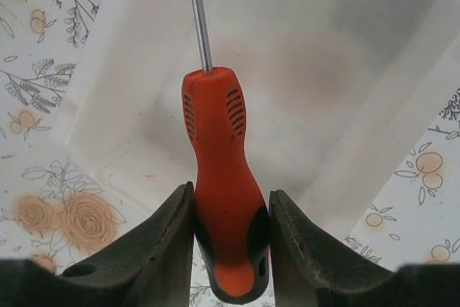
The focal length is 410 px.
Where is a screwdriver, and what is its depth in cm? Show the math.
Position in the image: (232, 213)
Edges: (183, 102), (243, 96)
Span in the image = √((243 - 183)² + (102 - 96)²) = 60 px
Real span ≈ 1.8 cm
Depth = focal length × real span / span in the image = 410 × 1.8 / 60 = 12.3 cm
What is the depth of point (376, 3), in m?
0.196
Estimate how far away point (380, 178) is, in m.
0.218
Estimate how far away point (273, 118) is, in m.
0.223
